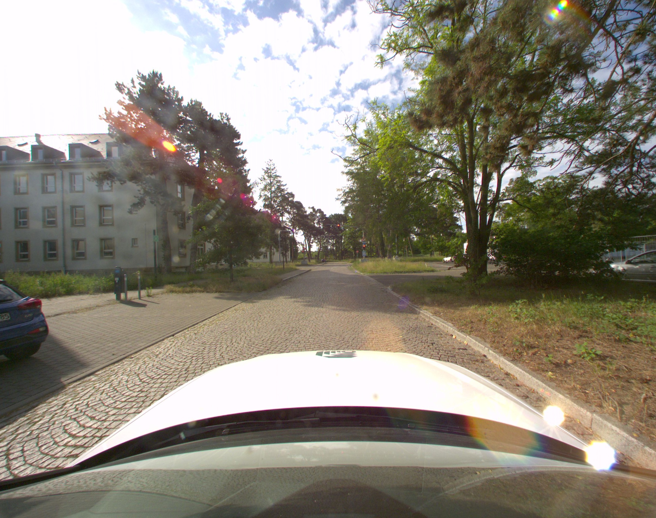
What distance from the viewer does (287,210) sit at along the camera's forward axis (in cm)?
6670

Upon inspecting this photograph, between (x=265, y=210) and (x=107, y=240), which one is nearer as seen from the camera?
(x=107, y=240)

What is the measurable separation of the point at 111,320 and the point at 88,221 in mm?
27177

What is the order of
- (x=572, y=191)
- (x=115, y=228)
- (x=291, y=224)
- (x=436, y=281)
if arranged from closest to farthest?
(x=572, y=191) → (x=436, y=281) → (x=115, y=228) → (x=291, y=224)

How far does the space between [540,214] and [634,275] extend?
12.5 feet

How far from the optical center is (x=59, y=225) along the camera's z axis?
25654mm

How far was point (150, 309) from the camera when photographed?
862 cm

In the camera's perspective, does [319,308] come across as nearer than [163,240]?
Yes

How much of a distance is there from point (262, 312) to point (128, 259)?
86.9 ft

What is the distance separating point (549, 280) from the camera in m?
8.69

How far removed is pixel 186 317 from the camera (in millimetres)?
7409

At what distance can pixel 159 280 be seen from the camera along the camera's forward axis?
51.2 feet

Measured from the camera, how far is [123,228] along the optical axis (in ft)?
84.0

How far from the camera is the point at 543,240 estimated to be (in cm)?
811

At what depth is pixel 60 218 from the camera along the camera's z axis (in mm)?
25662

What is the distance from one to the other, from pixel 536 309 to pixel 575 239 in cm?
642

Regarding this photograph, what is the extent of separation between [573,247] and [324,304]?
779 centimetres

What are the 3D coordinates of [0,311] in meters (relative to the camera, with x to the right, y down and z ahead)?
(-5.06, 0.82, 3.74)

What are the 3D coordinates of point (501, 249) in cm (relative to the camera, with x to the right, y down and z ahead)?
(582, -27, 846)

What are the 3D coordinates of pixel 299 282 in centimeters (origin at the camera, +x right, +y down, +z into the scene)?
(-214, 164, 1604)

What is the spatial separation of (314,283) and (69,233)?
28.8m

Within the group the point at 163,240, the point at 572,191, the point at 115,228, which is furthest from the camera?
the point at 115,228
